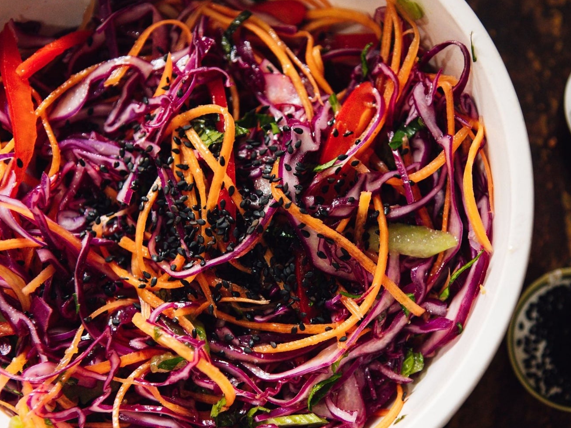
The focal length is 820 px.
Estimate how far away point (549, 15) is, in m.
0.341
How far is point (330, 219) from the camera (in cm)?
26.4
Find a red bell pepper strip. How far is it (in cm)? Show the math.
Pixel: (17, 98)
Edges: (5, 25), (21, 178)
Apparent size = sqrt((21 - 5)^2 + (178 - 25)^2) = 154 px
Real size ≈ 5.1 cm
Depth = focal length * real size / apparent size = 820 * 5.1 / 154 = 27.2 cm
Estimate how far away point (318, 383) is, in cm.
26.5
